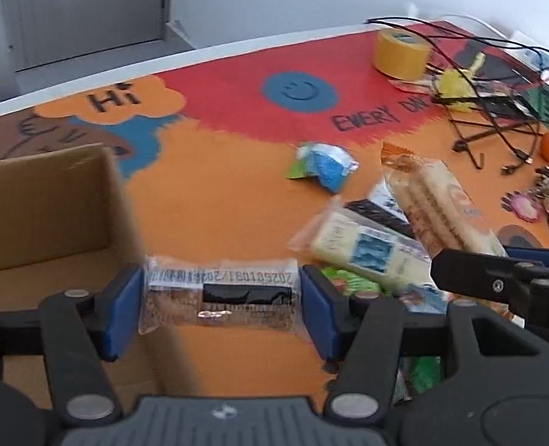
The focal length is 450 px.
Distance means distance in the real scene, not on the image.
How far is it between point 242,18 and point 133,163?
1350mm

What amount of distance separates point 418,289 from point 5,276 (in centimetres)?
30.8

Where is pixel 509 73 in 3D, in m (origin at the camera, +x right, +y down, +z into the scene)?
(0.448, -0.262, 0.727)

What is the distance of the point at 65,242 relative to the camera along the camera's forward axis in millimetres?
302

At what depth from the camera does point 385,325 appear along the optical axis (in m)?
0.091

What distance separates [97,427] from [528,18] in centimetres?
99.5

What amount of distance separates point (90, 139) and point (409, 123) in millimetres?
374

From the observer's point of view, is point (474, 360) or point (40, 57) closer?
point (474, 360)

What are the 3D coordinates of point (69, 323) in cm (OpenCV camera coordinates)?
(-4.1, 2.2, 8.4)

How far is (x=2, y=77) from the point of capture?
29.92 inches

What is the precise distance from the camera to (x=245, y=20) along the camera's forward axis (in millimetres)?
1544

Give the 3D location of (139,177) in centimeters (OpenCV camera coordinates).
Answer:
(-12.3, -4.0, 39.7)

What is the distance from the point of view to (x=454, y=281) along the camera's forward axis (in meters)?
0.184

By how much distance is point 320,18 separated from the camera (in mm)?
1241

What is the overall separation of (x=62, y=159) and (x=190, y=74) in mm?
315

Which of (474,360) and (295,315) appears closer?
(474,360)

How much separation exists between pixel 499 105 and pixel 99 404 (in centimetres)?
69.5

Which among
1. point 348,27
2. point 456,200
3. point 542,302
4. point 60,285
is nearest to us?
point 542,302

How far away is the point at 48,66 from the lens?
179.2cm

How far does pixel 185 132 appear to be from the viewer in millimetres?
452

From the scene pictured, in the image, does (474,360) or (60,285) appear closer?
(474,360)

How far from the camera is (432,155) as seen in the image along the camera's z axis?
49.9 centimetres

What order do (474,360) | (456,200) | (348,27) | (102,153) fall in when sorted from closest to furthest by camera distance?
(474,360), (456,200), (102,153), (348,27)
